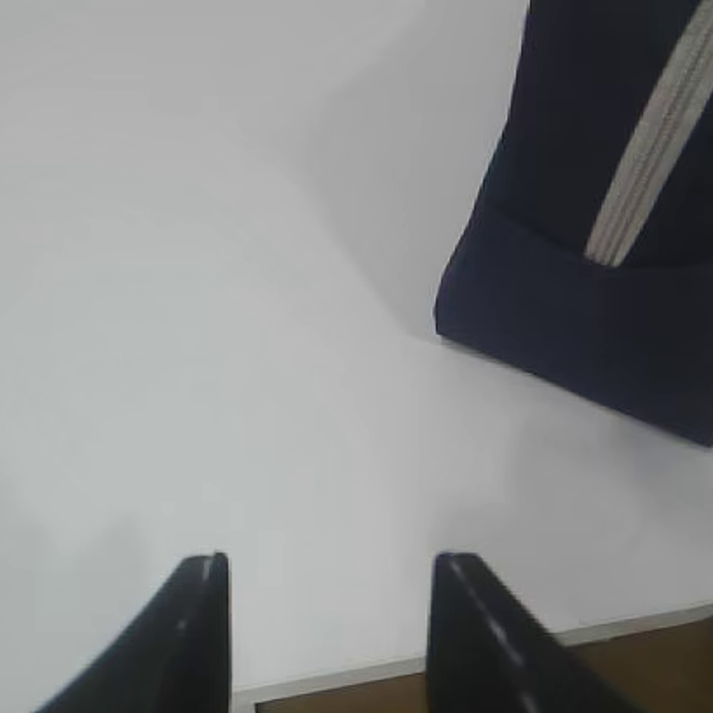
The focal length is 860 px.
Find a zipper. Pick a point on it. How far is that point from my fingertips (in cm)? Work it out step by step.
Where the fingertips would meet: at (331, 616), depth ≈ 12.0 cm
Zipper: at (661, 131), depth ≈ 28.9 cm
Forward = object depth − fingertip depth = 28.9 − 12.0 = 16.9 cm
Right of the fingertips ≈ 11.4 cm
Down from the fingertips ≈ -11.8 cm
Total distance = √(forward² + right² + down²) = √(16.9² + 11.4² + (-11.8)²) = 23.6 cm
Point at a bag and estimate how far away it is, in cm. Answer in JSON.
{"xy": [619, 210], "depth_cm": 31.5}
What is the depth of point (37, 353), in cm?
43.5
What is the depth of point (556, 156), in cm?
33.1
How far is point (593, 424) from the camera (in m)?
0.387
